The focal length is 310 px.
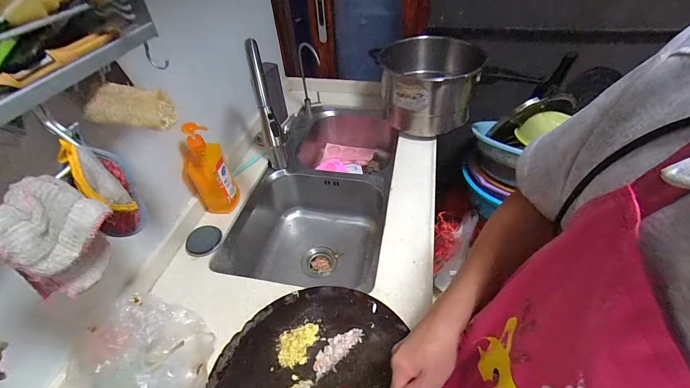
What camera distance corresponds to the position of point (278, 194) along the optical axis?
101.9 centimetres

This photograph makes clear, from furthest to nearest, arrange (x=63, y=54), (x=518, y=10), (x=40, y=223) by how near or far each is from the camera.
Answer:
(x=518, y=10) > (x=63, y=54) > (x=40, y=223)

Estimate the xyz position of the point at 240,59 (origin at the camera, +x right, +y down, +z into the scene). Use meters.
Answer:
(-0.371, -0.478, 1.113)

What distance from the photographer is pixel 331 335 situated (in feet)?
1.827

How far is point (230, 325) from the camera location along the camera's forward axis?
62.4 centimetres

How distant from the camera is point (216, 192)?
0.803 m

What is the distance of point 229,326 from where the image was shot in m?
0.622

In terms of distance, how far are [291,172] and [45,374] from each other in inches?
26.81

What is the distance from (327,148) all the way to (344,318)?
0.825m

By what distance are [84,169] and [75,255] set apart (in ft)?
0.328

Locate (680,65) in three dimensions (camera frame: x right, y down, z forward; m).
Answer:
(0.229, -0.088, 0.209)

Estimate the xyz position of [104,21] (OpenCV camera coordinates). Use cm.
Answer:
(-37.9, -27.3, 49.8)

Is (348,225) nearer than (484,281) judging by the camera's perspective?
No

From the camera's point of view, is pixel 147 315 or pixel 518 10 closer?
pixel 147 315

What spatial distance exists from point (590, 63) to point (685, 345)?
3.765 feet

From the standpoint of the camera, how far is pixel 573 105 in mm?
1024

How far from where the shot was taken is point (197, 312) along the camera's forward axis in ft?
2.045

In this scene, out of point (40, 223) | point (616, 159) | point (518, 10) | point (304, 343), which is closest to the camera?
point (616, 159)

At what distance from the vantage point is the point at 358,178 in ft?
3.167

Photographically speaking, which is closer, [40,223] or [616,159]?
[616,159]

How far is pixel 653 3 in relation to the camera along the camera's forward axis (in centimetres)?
90.4

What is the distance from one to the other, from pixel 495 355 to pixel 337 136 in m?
1.044

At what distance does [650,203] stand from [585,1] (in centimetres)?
109.2
